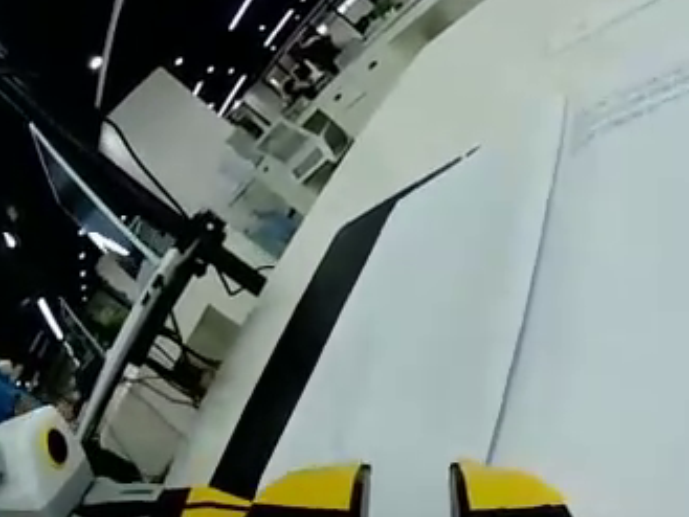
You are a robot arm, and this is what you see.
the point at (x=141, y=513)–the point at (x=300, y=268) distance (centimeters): 33.4
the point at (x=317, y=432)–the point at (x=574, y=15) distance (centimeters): 43.2
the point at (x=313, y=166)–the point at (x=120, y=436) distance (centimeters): 237.4
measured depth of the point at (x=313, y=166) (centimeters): 332.0
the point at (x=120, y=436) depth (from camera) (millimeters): 1516
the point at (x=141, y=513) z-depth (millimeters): 230
